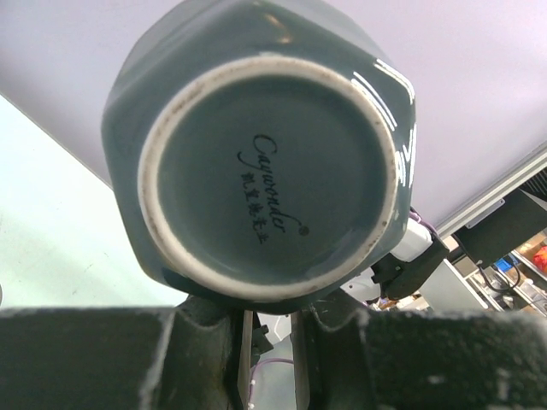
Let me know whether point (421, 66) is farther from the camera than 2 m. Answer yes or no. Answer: no
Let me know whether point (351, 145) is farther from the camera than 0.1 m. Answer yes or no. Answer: no
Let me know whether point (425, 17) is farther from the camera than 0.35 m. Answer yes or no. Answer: yes
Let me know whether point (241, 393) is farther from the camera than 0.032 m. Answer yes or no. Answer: yes
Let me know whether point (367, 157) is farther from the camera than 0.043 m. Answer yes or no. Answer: yes
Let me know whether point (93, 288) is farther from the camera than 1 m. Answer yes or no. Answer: no
